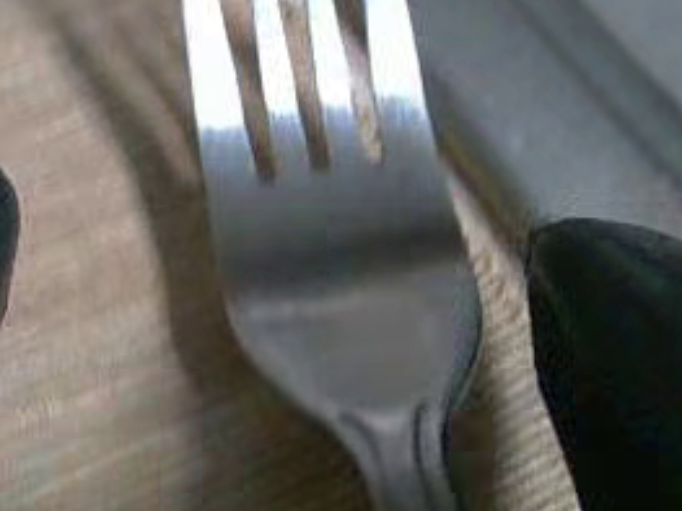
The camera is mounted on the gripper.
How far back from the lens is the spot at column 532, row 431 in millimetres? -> 121
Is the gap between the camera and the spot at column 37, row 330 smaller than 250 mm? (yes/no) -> yes
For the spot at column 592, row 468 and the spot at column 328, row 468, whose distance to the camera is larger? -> spot at column 328, row 468
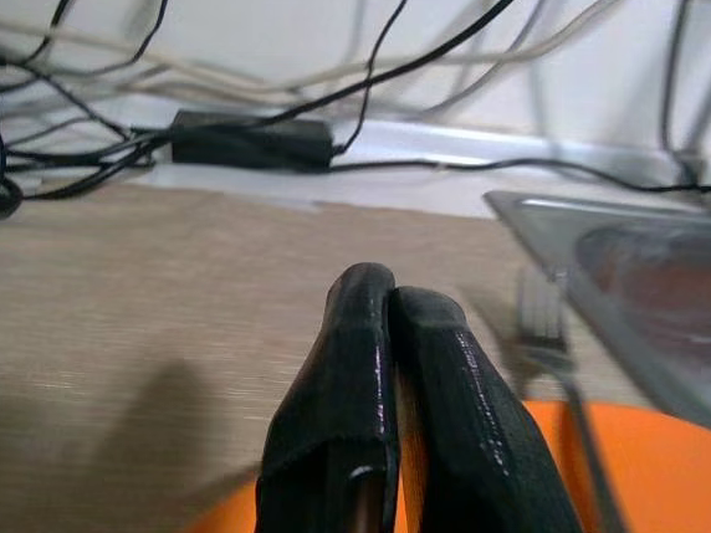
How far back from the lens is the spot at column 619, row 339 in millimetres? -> 280
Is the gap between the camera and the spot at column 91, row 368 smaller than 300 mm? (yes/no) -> yes
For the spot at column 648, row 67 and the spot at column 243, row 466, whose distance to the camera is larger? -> spot at column 648, row 67
